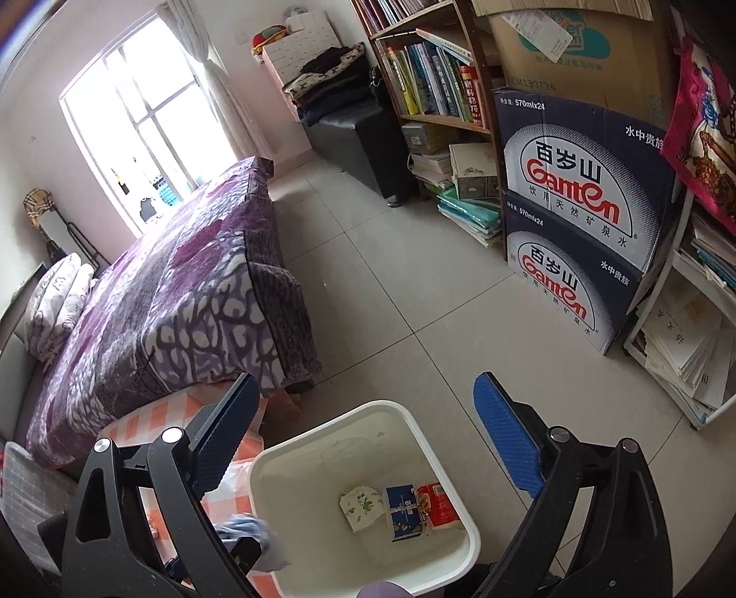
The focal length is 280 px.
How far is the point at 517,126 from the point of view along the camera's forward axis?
40.5 cm

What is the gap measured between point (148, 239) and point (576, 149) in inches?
68.53

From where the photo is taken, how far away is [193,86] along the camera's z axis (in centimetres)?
149.7

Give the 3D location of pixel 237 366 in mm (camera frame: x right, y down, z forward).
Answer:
(-231, 118, 456)

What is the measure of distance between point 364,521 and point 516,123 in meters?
0.779

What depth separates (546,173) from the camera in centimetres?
41.4

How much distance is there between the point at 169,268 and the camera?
622 mm

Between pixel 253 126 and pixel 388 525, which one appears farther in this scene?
pixel 253 126

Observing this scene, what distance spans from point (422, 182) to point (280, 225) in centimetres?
78.8

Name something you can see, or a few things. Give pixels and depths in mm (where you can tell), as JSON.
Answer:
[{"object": "red packet", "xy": [437, 503], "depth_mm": 374}, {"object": "blue packet", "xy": [405, 511], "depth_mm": 381}, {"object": "ball", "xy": [250, 526]}, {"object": "floral wrapper", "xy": [361, 506], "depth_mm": 414}]

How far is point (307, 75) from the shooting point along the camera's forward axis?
47.19 inches

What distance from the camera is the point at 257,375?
1.495 feet

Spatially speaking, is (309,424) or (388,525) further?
(309,424)

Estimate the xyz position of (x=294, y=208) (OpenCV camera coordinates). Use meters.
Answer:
(-0.421, -0.522, 1.520)

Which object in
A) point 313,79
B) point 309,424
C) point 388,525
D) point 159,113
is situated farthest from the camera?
point 159,113

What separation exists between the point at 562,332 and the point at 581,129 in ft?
1.441

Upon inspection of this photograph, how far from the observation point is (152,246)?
968 millimetres

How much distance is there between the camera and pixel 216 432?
0.073 m
